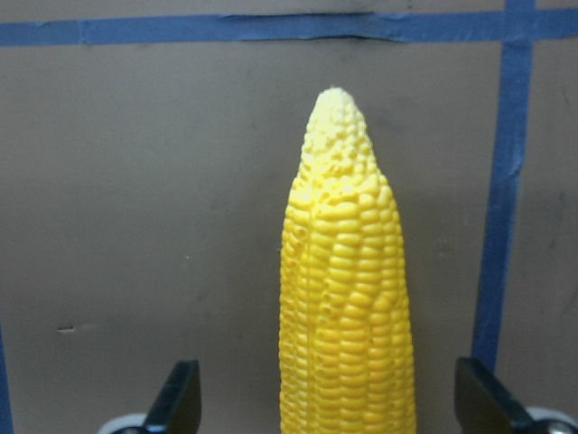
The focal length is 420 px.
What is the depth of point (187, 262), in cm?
18.9
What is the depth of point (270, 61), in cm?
16.6
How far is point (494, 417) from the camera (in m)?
0.117
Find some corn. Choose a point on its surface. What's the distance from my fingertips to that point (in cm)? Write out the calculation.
Where the fingertips would meet: pixel (323, 368), depth: about 16.0 cm
Corn: pixel (346, 350), depth: about 13.3 cm
Ahead = object depth - fingertip depth = 13.3 - 16.0 = -2.7 cm
Right of the fingertips: about 0.5 cm
Down from the fingertips: about -1.6 cm
Straight-line distance = sqrt(ahead^2 + right^2 + down^2) = sqrt((-2.7)^2 + 0.5^2 + (-1.6)^2) = 3.2 cm
